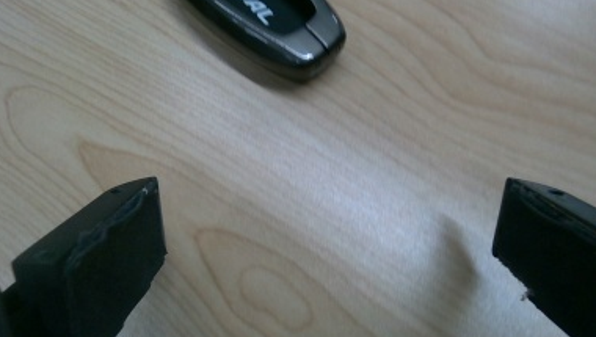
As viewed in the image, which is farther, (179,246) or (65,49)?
(65,49)

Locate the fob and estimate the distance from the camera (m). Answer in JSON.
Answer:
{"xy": [259, 18], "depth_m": 0.125}

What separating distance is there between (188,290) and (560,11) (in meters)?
0.18

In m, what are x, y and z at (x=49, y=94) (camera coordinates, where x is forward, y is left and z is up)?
(0.133, 0.098, 0.029)

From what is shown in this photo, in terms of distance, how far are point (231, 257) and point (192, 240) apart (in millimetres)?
14

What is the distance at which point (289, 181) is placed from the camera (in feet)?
0.39

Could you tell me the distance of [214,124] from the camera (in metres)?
0.13

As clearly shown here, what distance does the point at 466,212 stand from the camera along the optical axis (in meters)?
0.11

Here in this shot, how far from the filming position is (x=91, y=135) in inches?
4.96

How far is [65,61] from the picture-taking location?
0.456 ft

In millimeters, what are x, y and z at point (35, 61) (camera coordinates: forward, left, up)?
(139, 108, 44)

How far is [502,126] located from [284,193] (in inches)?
3.24

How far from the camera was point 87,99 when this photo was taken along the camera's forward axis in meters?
0.13

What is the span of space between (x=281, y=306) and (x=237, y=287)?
0.01m

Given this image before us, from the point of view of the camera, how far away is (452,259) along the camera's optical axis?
0.11 metres

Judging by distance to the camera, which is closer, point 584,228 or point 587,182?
point 584,228

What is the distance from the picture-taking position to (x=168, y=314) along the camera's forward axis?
103 millimetres

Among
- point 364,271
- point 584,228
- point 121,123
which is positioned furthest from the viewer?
point 121,123
